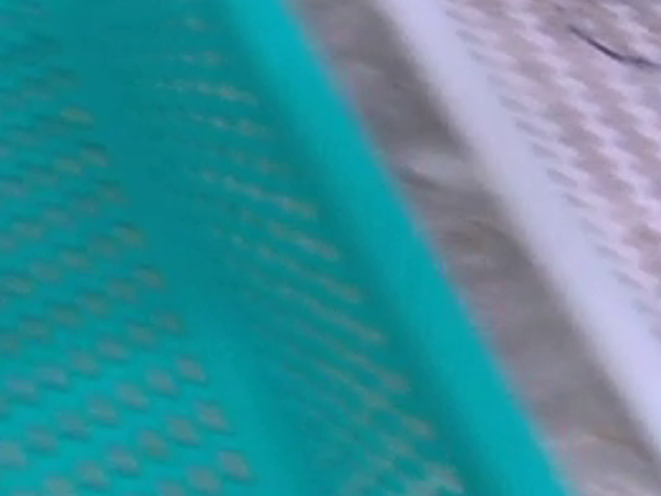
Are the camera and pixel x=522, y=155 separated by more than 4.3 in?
Yes

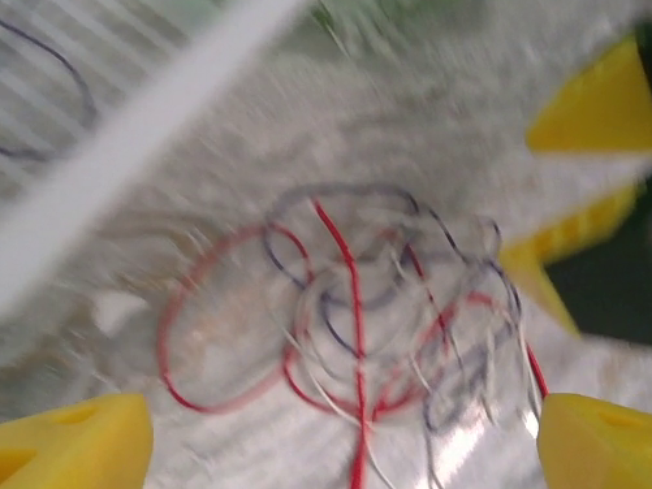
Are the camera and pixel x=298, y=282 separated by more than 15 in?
No

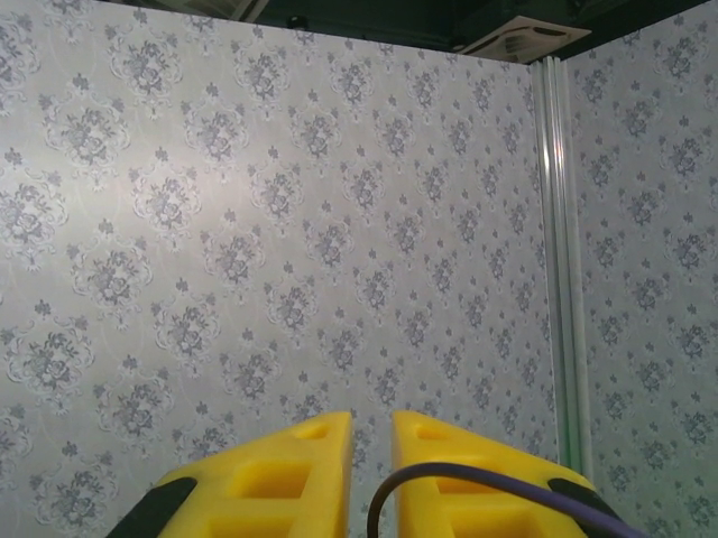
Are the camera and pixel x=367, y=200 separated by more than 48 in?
No

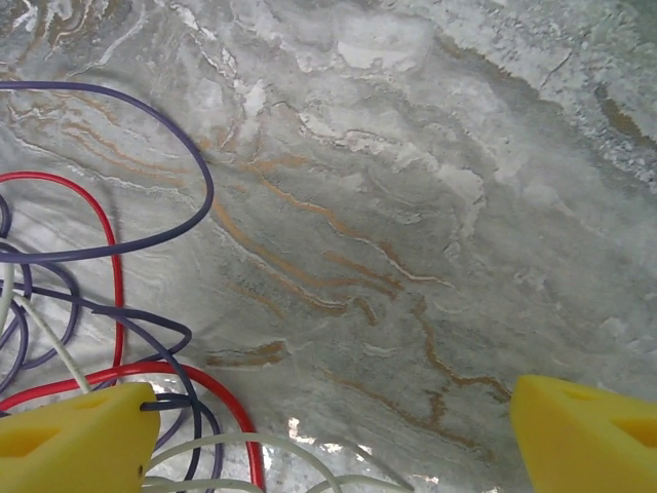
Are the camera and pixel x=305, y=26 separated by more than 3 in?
Yes

